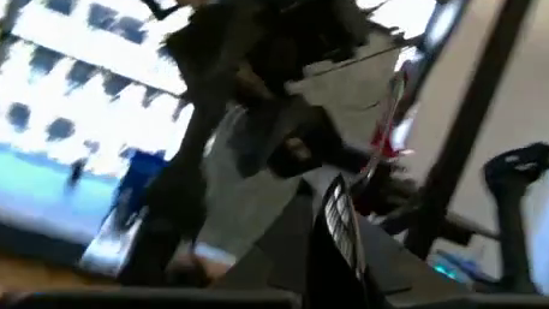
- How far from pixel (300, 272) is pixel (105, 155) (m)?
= 2.806
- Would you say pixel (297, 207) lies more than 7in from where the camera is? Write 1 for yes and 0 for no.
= 0
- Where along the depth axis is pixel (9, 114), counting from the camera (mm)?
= 2479
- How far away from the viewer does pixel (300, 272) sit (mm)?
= 65
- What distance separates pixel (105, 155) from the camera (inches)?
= 103.2
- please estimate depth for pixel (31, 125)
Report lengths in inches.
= 99.0
